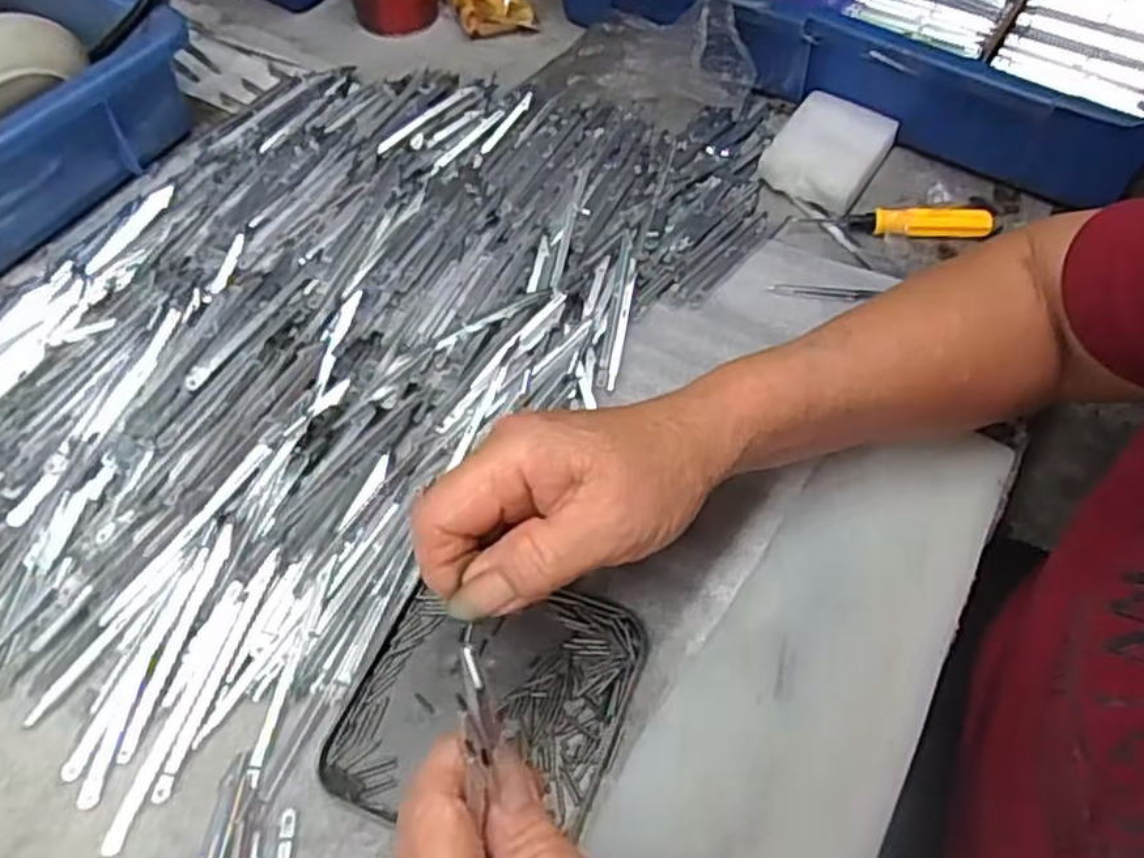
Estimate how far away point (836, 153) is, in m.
0.522
